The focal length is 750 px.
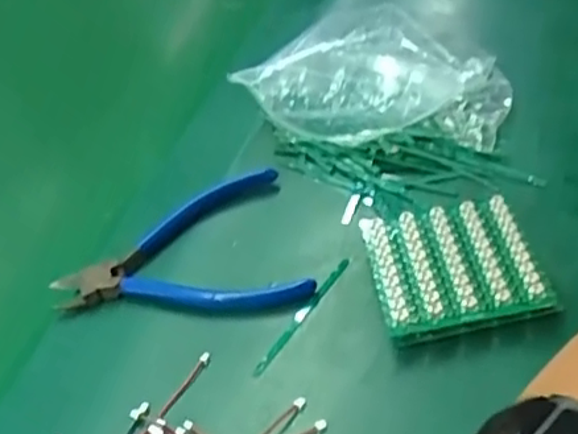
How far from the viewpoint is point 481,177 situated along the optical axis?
468 mm

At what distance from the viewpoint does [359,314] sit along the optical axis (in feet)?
1.325

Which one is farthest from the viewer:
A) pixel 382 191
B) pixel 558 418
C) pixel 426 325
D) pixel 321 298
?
pixel 382 191

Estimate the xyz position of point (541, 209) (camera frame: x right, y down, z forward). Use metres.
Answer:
(0.149, -0.005, 0.429)

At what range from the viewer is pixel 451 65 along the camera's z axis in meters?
0.503

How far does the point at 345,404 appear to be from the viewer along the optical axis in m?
0.375

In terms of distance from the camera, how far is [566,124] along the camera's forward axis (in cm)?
48.1

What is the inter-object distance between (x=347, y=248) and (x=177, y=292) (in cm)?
10.0

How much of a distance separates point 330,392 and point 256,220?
142mm

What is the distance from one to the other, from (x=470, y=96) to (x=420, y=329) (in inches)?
7.97

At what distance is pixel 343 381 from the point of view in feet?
1.253

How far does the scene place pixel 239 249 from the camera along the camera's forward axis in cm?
47.1

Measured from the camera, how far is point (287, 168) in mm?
509

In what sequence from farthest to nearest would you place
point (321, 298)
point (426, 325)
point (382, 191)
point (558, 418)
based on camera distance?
point (382, 191) > point (321, 298) > point (426, 325) > point (558, 418)

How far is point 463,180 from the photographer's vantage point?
1.540 feet

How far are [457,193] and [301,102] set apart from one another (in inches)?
5.90

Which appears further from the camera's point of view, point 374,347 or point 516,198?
point 516,198

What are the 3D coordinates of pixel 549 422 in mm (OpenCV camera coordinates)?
(89, 71, 251)

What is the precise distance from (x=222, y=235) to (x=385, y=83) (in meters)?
0.160

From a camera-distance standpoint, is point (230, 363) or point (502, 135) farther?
point (502, 135)

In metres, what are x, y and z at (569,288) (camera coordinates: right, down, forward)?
(0.157, 0.040, 0.408)

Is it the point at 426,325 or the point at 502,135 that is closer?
the point at 426,325
